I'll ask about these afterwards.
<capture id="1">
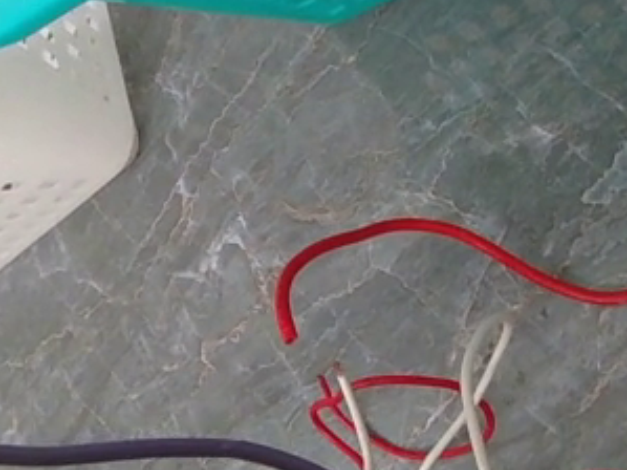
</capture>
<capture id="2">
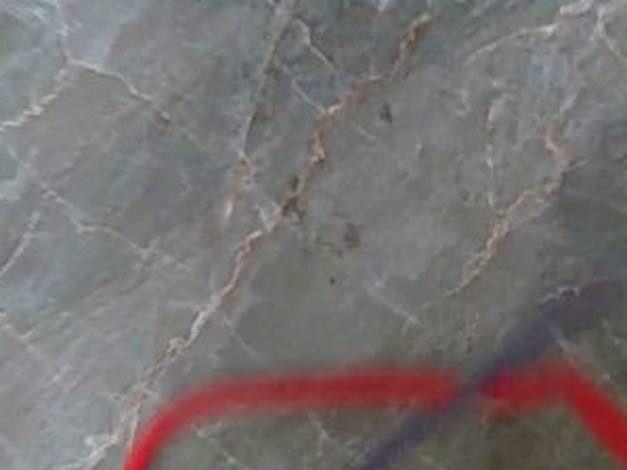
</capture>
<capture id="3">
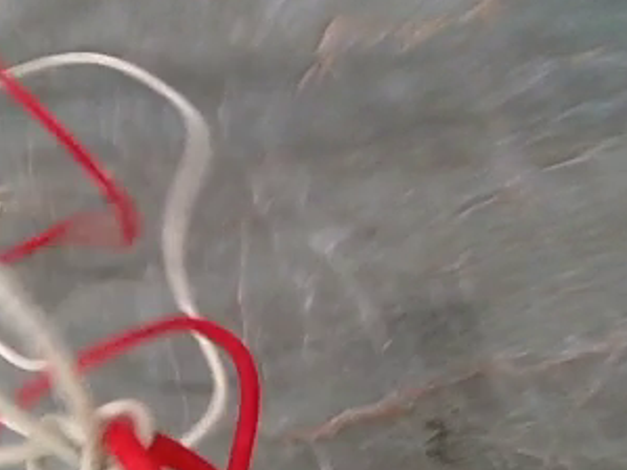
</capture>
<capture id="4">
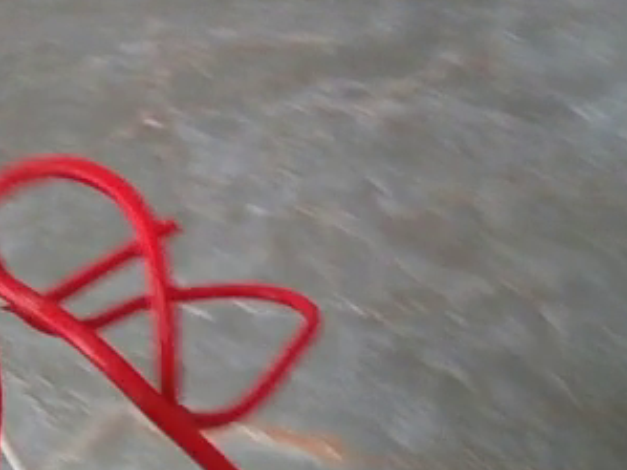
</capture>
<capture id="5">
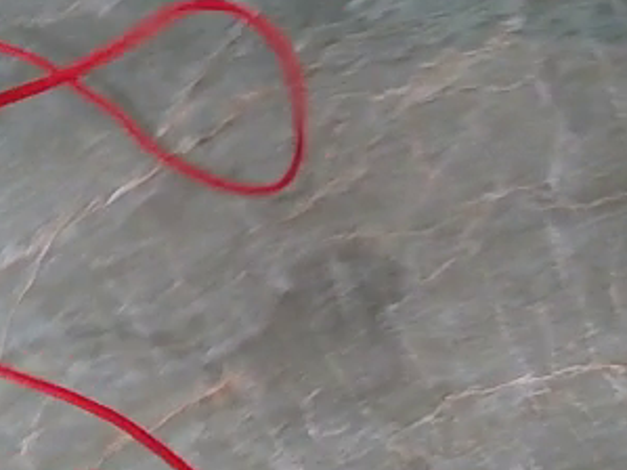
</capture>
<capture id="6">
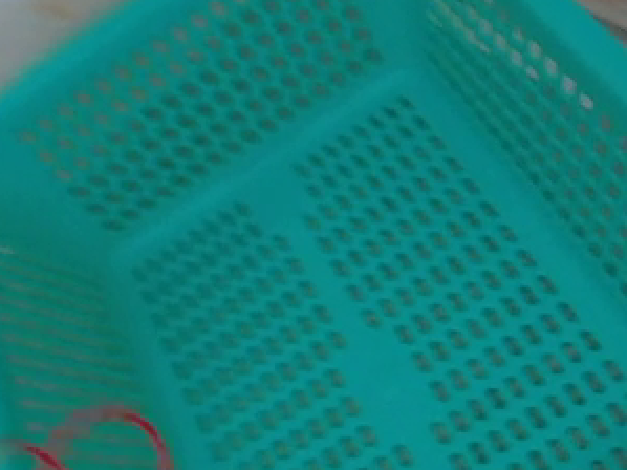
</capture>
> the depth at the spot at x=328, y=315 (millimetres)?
378 mm
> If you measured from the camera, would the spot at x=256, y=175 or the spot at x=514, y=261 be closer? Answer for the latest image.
The spot at x=514, y=261
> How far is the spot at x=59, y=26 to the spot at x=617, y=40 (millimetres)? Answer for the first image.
171 mm
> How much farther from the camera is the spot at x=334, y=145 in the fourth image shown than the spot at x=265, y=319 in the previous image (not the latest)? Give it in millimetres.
33 mm
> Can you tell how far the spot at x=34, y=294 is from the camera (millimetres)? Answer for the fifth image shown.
179 mm
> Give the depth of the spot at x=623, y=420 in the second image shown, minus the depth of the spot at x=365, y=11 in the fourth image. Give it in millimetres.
-125 mm
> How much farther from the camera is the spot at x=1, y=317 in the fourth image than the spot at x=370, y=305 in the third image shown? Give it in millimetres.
119 mm
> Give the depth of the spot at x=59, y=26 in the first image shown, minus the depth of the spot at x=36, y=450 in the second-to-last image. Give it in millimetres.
88 mm
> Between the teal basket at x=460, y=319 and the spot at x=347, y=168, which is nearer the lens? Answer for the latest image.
The teal basket at x=460, y=319
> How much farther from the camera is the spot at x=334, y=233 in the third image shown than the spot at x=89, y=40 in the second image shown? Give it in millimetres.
27 mm
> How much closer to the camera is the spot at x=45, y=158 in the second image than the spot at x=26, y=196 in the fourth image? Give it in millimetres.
156 mm
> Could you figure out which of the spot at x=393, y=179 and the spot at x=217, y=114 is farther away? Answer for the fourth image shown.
The spot at x=217, y=114
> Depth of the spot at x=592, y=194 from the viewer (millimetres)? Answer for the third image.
146 mm
